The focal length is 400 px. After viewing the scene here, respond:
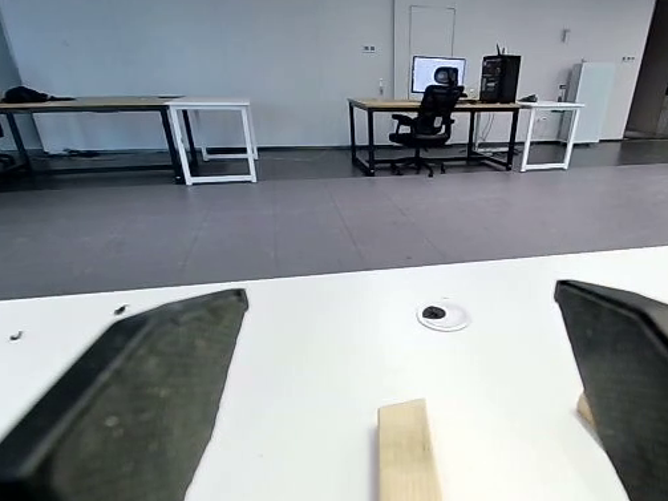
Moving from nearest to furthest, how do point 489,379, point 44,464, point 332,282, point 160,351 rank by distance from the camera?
point 44,464 < point 160,351 < point 489,379 < point 332,282

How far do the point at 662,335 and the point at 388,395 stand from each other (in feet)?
0.970

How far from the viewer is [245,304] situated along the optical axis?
0.099 meters

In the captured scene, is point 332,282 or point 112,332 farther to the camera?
point 332,282

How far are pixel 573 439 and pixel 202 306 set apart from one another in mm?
313

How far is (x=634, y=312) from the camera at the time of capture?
63 mm

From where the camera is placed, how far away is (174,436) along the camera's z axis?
68 millimetres

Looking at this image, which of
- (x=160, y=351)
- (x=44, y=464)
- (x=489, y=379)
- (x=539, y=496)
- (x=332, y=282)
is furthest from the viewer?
(x=332, y=282)

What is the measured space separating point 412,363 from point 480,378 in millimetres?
63

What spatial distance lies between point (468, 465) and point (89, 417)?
0.273 m

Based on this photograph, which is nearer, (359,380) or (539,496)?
(539,496)

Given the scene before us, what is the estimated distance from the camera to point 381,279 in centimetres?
51.2

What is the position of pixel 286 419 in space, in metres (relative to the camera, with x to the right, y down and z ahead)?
(-0.037, 0.133, 0.312)

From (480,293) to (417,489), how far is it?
293mm

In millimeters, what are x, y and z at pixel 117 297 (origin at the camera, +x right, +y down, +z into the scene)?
(-260, 58, 513)

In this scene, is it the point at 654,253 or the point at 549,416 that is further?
the point at 654,253

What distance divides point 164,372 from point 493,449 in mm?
278

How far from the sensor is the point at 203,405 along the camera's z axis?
7.8 cm

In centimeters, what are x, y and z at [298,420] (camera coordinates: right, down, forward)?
(-2.8, 13.3, 31.0)

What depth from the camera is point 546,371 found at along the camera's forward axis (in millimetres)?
350

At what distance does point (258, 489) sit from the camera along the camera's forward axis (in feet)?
0.851

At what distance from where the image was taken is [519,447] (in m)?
0.273

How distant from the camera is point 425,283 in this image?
0.500m
